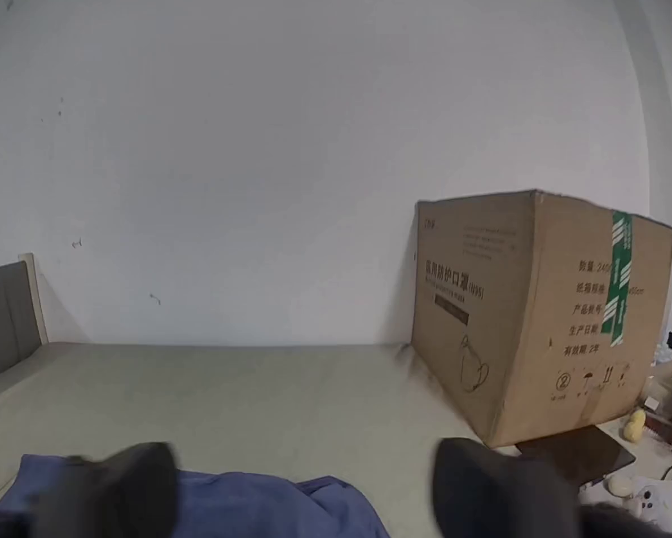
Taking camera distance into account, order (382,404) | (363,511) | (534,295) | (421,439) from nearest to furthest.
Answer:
(363,511) → (534,295) → (421,439) → (382,404)

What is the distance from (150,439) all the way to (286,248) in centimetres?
70.8

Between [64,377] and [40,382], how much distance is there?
8.5cm

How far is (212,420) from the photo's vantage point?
0.608 meters

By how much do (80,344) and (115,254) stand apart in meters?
0.398

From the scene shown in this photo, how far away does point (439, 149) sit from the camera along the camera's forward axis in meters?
1.049

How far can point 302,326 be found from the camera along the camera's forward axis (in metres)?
1.094

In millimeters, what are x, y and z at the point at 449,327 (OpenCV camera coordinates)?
(304, 148, 815)

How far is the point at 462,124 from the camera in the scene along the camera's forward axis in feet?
3.413

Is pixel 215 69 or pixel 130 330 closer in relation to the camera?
pixel 215 69

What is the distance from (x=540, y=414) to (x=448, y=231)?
0.507 meters

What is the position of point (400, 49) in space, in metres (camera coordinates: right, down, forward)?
(0.245, -0.780, 0.975)

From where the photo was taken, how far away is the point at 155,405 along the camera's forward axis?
0.636m

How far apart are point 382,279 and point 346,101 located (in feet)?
2.020

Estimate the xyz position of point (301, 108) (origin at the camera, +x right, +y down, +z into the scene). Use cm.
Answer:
(-10.2, -53.2, 98.3)

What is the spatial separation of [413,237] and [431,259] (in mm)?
148

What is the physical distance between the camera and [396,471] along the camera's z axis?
19.11 inches

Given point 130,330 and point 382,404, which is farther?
point 130,330

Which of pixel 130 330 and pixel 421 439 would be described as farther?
pixel 130 330

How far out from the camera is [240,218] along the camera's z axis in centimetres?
101.8

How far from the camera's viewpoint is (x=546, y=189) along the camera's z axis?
3.644 feet

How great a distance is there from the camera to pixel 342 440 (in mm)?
572

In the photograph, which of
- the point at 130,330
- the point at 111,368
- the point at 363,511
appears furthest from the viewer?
the point at 130,330
